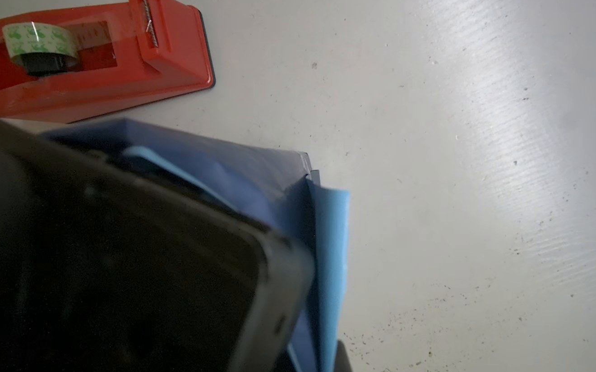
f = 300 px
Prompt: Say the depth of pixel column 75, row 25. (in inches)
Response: 9

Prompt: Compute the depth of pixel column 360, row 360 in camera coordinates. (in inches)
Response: 11

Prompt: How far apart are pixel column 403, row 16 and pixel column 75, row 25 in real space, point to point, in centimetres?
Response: 24

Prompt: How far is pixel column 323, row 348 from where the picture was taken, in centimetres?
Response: 7

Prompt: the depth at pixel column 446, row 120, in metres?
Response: 0.23

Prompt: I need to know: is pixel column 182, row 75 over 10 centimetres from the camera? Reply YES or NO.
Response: YES

